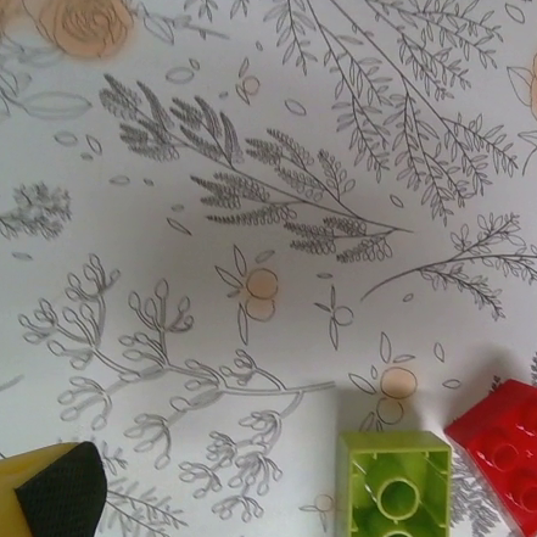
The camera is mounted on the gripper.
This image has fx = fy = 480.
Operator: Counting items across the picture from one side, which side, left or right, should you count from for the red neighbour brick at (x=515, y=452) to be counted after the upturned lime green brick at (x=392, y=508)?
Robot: left
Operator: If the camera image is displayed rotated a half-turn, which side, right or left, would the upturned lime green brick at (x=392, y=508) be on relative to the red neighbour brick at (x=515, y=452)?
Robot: right
